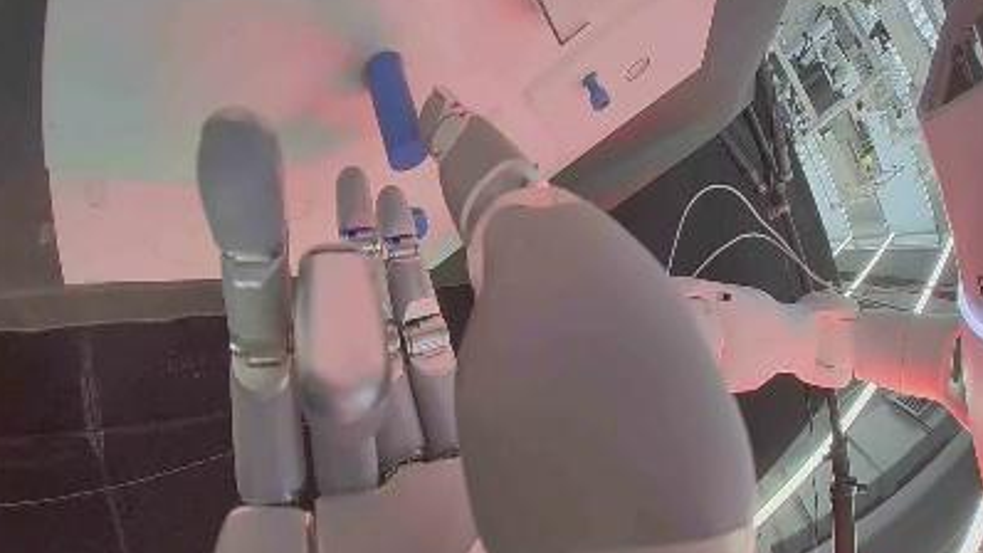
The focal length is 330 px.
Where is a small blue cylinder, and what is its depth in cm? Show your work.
Position in the image: (393, 104)
Edges: (378, 53), (412, 169)
Apparent span = √((412 − 378)² + (169 − 53)²) = 121 px
Physical span ≈ 4.6 cm
Distance from the camera = focal length × physical span ÷ apparent span = 330 × 4.6 ÷ 121 = 12.5 cm
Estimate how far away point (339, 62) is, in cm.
12.7
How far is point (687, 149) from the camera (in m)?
0.58
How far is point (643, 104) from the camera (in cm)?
30.6
